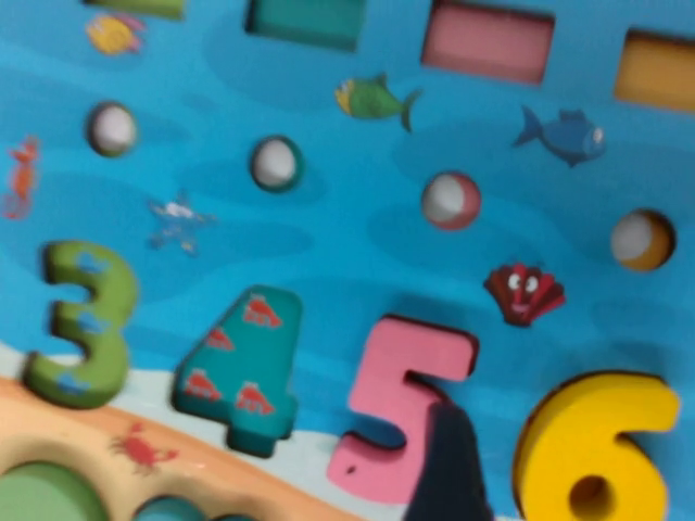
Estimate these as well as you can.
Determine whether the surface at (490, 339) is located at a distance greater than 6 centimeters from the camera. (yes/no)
yes

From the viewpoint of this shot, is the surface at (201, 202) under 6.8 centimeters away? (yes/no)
no

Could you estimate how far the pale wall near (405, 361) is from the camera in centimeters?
not found

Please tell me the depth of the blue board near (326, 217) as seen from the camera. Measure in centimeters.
15.0

